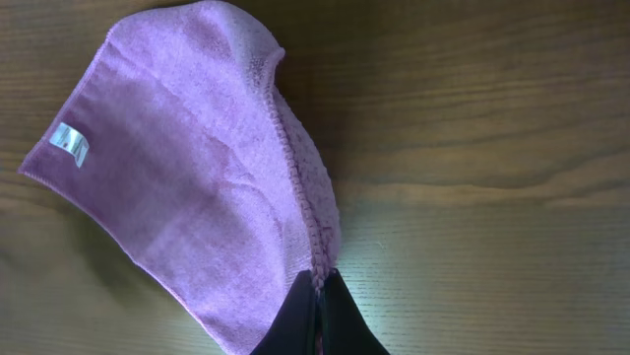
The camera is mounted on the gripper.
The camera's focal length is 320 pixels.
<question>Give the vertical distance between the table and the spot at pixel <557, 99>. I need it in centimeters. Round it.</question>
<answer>Its height is 0 cm.</answer>
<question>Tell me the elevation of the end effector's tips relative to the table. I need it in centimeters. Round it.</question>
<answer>The tips are 16 cm up.</answer>
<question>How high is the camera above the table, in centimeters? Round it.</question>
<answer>The camera is at 25 cm.</answer>
